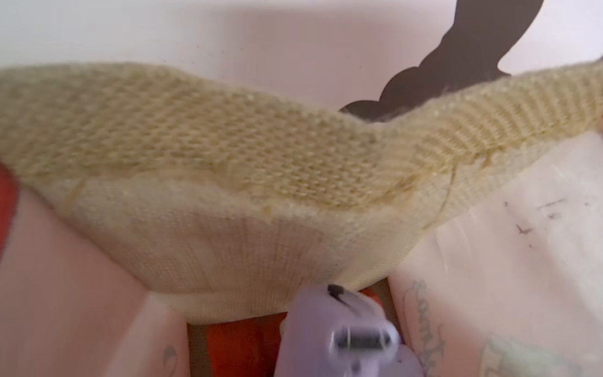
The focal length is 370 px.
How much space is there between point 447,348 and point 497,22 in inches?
7.72

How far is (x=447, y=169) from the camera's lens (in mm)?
97

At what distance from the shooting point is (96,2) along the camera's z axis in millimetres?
228

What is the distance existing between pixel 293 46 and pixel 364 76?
5.5 cm

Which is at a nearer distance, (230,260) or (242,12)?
(230,260)

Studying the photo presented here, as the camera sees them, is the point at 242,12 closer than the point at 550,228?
No

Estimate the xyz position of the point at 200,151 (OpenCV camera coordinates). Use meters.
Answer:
(-0.020, -0.007, 0.077)

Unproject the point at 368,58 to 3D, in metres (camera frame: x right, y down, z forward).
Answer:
(0.047, -0.082, 0.258)

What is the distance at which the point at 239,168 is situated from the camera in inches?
3.16

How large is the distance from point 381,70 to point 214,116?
0.219m

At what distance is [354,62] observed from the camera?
0.261 meters

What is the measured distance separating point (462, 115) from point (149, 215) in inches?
3.02

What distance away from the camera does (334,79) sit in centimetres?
27.2

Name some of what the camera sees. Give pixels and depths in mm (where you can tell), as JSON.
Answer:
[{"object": "blurred lilac flashlight", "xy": [326, 360]}, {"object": "red flashlight", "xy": [240, 360], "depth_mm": 223}]

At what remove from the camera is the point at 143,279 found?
0.149 meters

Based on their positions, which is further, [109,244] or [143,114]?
[109,244]

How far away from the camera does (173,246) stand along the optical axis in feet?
0.371

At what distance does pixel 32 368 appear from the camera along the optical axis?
9.0 centimetres
